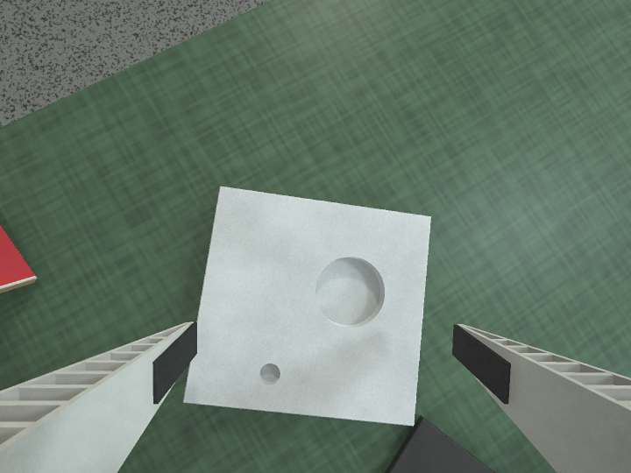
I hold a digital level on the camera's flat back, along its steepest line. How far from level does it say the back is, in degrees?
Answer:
8 degrees
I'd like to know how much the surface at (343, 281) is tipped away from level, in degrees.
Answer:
0 degrees
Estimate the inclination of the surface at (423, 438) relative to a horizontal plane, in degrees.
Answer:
9 degrees
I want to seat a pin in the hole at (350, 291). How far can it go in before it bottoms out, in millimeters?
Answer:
9 mm
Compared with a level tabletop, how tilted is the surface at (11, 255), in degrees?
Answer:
55 degrees
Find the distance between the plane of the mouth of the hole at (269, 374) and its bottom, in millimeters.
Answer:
5 mm
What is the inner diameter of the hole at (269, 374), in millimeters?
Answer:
10 mm
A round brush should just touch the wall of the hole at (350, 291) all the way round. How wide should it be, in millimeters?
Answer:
35 mm
